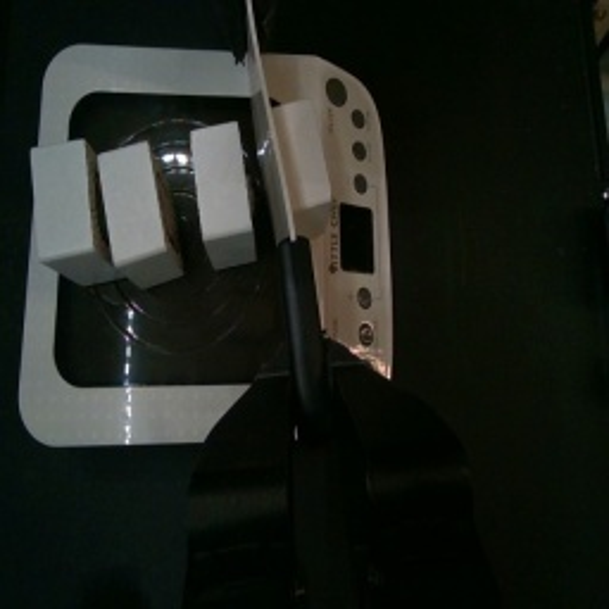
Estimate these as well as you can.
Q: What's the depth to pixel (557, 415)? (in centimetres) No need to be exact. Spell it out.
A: nineteen centimetres
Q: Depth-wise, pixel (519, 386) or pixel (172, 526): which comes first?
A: pixel (172, 526)
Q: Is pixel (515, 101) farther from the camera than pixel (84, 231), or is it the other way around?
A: pixel (515, 101)
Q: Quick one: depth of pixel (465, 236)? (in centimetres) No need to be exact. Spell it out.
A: twenty centimetres
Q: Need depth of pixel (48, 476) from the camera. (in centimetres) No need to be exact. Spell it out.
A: seventeen centimetres
